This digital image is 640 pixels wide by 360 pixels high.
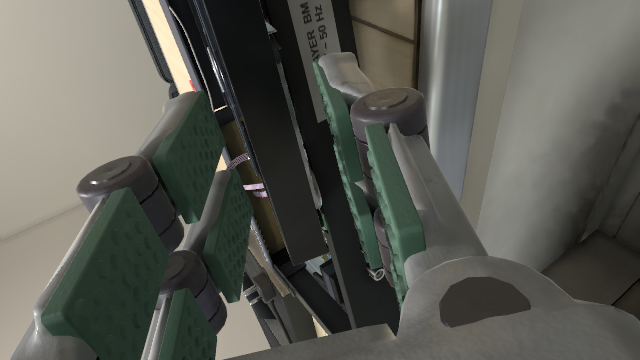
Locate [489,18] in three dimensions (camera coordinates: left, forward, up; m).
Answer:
(-0.065, 0.158, 0.062)

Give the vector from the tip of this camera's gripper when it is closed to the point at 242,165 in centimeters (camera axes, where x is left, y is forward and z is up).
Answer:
(6.4, 27.4, 1.0)

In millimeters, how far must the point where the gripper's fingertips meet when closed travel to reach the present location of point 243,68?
37

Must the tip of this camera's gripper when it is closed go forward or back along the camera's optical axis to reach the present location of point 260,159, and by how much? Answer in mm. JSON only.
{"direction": "forward", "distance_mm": 27}

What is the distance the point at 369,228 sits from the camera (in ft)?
0.356

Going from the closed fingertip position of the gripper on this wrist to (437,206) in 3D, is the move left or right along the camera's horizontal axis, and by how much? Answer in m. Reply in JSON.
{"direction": "right", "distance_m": 0.030}

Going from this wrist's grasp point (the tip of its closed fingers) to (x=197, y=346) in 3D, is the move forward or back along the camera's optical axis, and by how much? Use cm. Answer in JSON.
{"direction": "back", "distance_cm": 3.4}

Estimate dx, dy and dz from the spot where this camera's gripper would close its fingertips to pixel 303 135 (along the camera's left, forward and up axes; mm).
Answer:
(-5, 63, 17)

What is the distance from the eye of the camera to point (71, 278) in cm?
6.1

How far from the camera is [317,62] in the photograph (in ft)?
0.414

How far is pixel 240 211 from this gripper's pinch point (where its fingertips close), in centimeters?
2.4

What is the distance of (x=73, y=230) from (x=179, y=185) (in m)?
2.159

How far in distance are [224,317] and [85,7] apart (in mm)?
1931

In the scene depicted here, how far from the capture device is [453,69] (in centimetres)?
16.0

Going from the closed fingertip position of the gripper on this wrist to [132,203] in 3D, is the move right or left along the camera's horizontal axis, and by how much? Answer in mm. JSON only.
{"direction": "left", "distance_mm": 26}

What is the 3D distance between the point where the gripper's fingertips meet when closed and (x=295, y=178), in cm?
3.6

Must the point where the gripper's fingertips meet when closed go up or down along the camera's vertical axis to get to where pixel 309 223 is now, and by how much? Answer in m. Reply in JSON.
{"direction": "down", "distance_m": 0.023}

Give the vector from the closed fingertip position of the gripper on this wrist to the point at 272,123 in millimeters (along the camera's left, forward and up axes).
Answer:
(5, 22, 17)

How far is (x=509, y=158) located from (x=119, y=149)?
1.901 meters

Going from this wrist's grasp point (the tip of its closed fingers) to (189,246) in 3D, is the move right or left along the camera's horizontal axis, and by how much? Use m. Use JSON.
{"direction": "left", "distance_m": 0.024}
